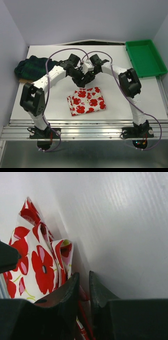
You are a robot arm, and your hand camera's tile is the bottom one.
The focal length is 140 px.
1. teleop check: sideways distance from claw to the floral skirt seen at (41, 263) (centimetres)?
Maybe 5.4 cm left.
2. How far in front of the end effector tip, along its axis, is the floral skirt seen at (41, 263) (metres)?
Approximately 0.024 m.
